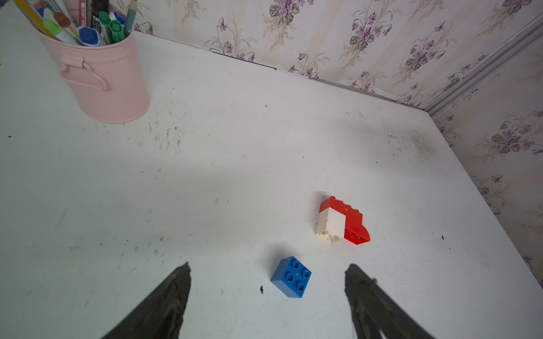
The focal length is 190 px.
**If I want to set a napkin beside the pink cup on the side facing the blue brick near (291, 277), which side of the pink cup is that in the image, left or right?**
right

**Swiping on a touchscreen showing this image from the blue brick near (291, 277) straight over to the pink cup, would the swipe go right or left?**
left

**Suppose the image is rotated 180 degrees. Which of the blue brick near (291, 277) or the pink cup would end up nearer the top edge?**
the blue brick

